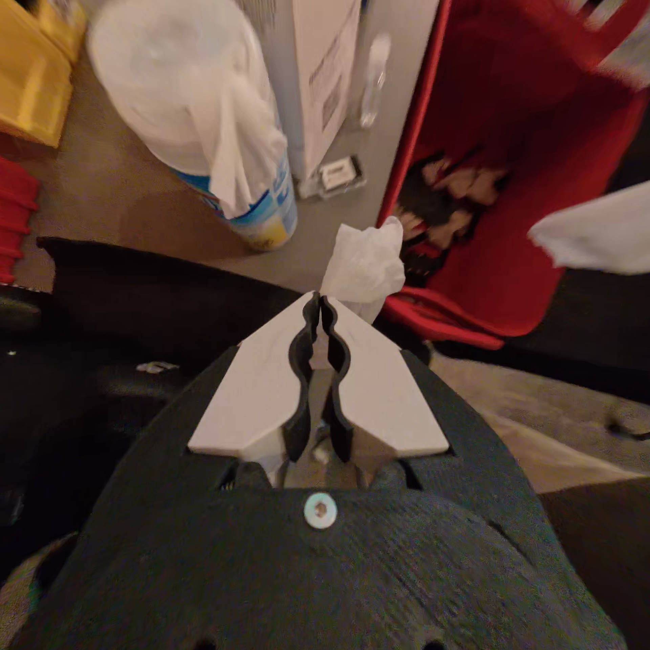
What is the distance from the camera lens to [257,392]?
0.079 metres

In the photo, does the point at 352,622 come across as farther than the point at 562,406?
No

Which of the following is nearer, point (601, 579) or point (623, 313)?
point (601, 579)

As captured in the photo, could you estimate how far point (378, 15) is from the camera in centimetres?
34.5

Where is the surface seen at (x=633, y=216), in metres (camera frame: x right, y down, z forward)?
(0.230, -0.081, 0.204)

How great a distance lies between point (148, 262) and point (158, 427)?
32.2 cm

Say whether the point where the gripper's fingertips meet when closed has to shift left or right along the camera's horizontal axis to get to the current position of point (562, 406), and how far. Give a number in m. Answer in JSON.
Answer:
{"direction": "right", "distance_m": 1.007}

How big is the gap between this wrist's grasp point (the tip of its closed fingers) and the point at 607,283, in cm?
40.5

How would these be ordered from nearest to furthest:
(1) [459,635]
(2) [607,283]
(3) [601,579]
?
(1) [459,635] → (3) [601,579] → (2) [607,283]

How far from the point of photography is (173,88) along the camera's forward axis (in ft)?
0.417

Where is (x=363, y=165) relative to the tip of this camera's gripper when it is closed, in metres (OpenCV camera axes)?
(0.049, -0.192, 0.200)

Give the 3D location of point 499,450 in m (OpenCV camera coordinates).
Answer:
(0.041, 0.030, 0.065)

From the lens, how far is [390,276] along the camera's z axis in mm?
156

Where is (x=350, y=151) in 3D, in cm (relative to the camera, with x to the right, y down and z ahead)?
(3.3, -22.4, 35.1)

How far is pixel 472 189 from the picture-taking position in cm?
59.7

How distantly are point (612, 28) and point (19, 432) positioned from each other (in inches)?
28.43

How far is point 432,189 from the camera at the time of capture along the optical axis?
612 mm

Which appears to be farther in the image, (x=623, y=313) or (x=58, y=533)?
(x=623, y=313)

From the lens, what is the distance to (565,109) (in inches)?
17.79

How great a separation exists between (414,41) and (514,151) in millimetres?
369

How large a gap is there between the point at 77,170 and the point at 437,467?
49.8 centimetres

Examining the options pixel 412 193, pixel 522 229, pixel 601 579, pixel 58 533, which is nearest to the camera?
pixel 58 533

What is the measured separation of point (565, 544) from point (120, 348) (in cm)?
49.5

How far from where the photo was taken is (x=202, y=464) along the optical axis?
0.061m

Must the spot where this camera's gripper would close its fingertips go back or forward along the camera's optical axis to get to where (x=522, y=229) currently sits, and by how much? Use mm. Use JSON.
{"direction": "forward", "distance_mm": 330}

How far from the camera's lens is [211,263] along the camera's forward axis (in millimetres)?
351

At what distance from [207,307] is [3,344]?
0.170 metres
